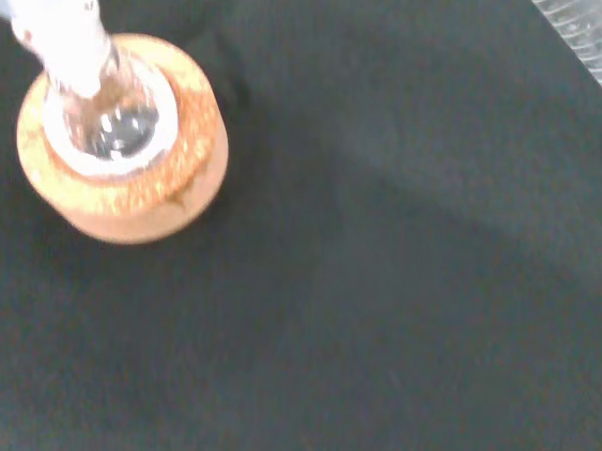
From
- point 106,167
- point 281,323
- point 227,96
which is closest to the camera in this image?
point 106,167

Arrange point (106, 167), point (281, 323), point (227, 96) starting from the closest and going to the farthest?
point (106, 167), point (281, 323), point (227, 96)

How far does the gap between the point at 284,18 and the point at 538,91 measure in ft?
0.58

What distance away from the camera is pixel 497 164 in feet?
1.37

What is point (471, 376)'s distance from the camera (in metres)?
0.38

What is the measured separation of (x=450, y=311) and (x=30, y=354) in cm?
24.8

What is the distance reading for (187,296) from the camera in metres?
0.40

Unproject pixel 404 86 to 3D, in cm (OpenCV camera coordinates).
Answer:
(6.9, -9.3, 43.4)

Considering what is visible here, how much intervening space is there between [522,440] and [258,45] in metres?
0.30

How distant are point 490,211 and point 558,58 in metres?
0.12

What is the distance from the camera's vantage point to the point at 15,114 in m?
0.43

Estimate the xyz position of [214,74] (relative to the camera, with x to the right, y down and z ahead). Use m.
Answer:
(-0.058, -0.102, 0.439)

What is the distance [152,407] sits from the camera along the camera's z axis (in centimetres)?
37.4

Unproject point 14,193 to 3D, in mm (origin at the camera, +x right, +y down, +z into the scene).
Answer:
(-180, -20, 414)

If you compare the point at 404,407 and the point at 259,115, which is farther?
the point at 259,115

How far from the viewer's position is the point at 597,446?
1.205ft

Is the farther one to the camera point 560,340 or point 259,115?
point 259,115

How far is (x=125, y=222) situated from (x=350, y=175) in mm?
141

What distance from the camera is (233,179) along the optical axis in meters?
0.42

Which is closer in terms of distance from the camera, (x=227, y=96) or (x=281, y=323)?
(x=281, y=323)

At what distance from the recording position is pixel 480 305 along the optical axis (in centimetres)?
39.2

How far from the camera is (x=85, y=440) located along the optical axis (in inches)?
14.52

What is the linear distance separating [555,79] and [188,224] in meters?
0.26
